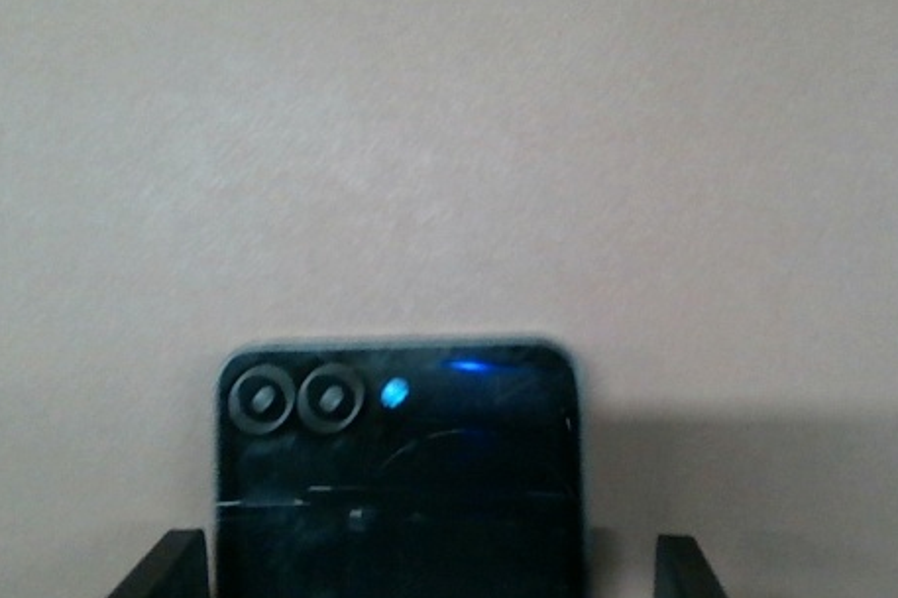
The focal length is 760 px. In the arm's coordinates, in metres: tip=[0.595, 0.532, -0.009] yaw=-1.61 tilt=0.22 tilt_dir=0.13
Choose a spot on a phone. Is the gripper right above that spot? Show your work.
Phone: pixel (403, 482)
Going straight down, the gripper lands at: (438, 553)
Error right in the picture ~ -0.006 m
Error up in the picture ~ 0.018 m
Picture right, in the arm's axes = (cos(yaw), sin(yaw)) = (cos(-1.61), sin(-1.61)) = (-0.039, -0.999)
Picture up, in the arm's axes = (-sin(yaw), cos(yaw)) = (0.999, -0.039)
Move = error right * picture right + error up * picture up = -0.006 * (-0.039, -0.999) + 0.018 * (0.999, -0.039) = (0.018, 0.005) m
New position = tip + move = (0.595, 0.532) + (0.018, 0.005) = (0.613, 0.537) m
Length of the move = sqrt(0.018**2 + 0.005**2) = 0.019 m
Lined up (within 0.02 m)? 0.019 < 0.02, so yes
